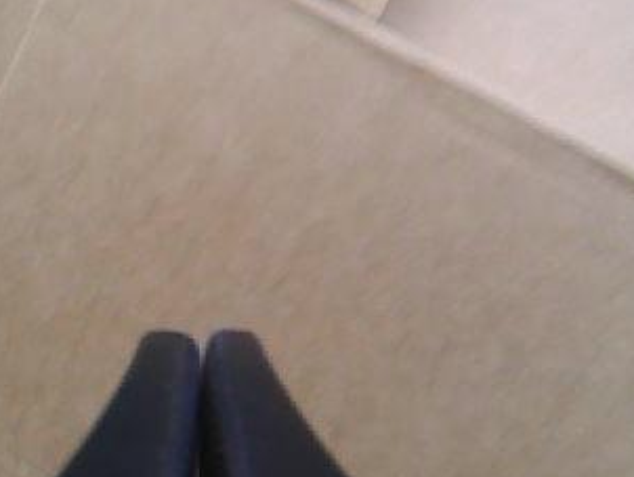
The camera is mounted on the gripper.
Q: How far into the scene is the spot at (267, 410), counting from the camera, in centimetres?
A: 10.0
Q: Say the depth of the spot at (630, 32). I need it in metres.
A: 0.339
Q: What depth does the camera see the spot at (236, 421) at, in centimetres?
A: 9.8
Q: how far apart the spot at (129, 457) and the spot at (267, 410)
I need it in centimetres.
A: 1.5
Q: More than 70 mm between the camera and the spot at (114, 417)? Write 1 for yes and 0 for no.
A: 1
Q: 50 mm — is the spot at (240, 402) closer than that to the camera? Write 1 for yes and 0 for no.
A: 0
